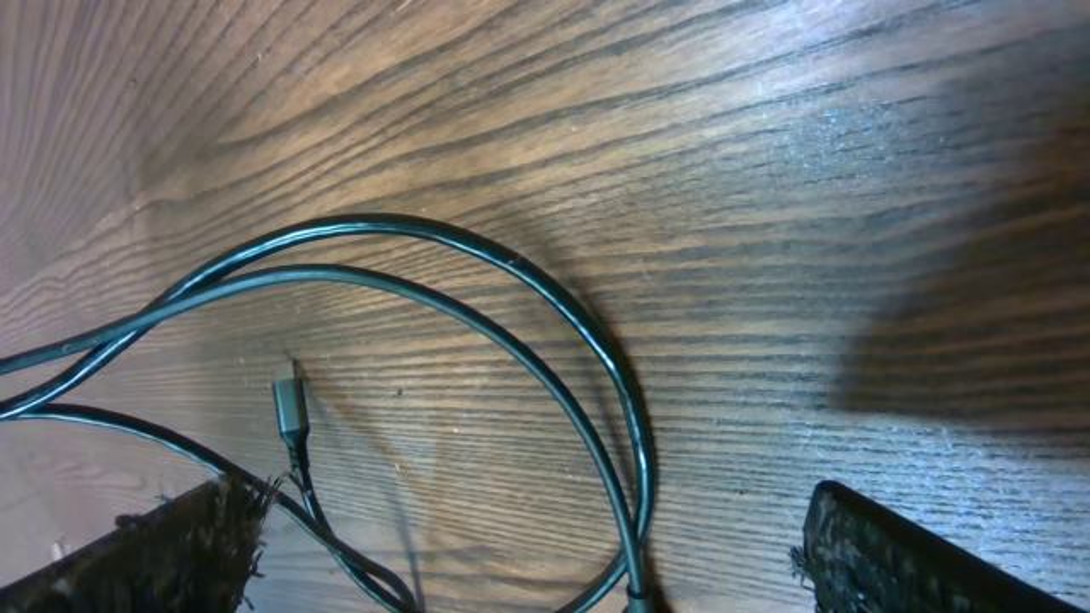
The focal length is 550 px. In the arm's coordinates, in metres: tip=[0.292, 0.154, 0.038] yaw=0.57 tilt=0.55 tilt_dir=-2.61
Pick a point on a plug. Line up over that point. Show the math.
Plug: at (286, 404)
Where the gripper would land: (647, 380)
Error right in the image ≈ -0.151 m
Error up in the image ≈ -0.060 m
Image right, in the arm's axes = (cos(yaw), sin(yaw)) = (cos(0.57), sin(0.57)) = (0.842, 0.540)
Image up, in the arm's axes = (-sin(yaw), cos(yaw)) = (-0.540, 0.842)
Move = error right × image right + error up × image up = -0.151 × (0.842, 0.540) + (-0.060) × (-0.540, 0.842) = (-0.095, -0.132) m
Target = tip + move = (0.292, 0.154) + (-0.095, -0.132) = (0.197, 0.022) m
Distance to move = √((-0.095)² + (-0.132)²) = 0.163 m
Lined up to begin with (within 0.02 m)? 0.163 ≥ 0.02, so no
